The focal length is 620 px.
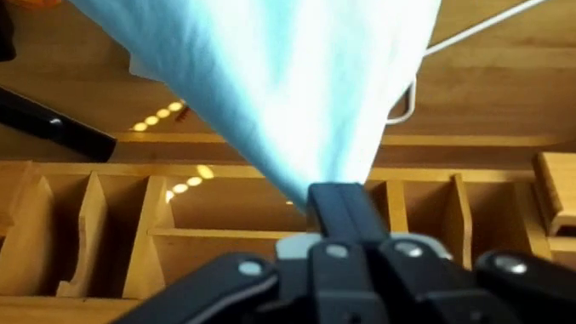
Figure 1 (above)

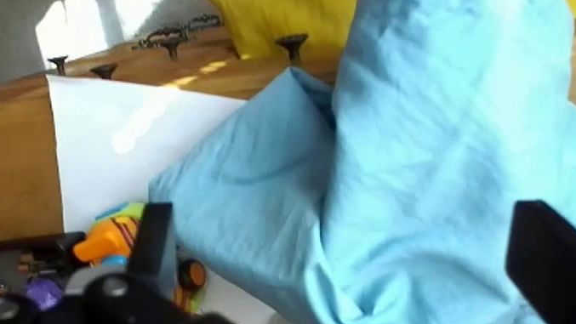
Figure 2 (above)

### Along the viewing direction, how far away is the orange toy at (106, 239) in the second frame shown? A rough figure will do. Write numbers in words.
fifty-one centimetres

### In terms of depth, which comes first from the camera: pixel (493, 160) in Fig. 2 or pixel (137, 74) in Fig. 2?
pixel (493, 160) in Fig. 2

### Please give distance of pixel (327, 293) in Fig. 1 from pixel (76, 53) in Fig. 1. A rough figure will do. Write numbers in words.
seventy-six centimetres

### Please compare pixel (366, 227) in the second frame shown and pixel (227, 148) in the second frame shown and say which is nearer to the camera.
pixel (366, 227) in the second frame shown

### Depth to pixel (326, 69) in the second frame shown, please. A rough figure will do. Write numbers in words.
fifty centimetres

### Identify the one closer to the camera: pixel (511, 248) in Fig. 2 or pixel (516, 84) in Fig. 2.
pixel (511, 248) in Fig. 2

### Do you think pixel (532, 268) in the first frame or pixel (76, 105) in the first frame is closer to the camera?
pixel (532, 268) in the first frame

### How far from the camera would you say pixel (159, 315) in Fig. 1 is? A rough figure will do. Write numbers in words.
eleven centimetres

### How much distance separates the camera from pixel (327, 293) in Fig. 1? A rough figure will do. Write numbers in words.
eleven centimetres

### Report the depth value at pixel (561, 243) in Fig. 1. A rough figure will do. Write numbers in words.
sixty-six centimetres

